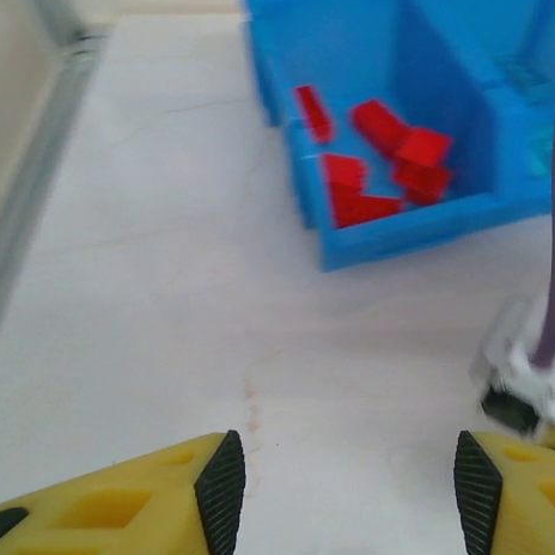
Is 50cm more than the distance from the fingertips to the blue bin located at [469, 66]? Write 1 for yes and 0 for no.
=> 1
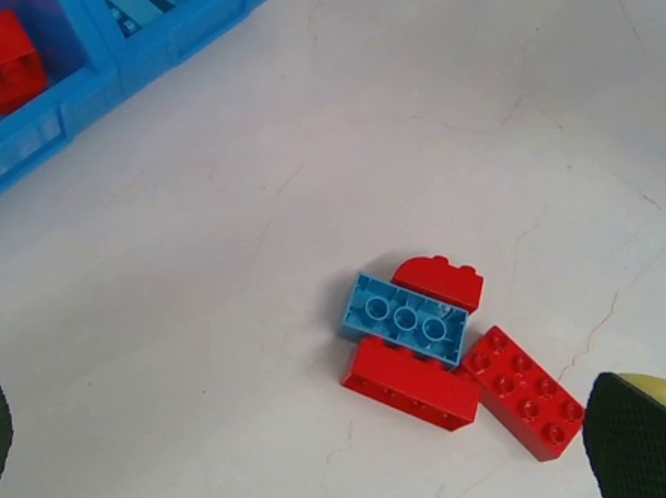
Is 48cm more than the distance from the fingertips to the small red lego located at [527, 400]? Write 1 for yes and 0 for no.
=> 1
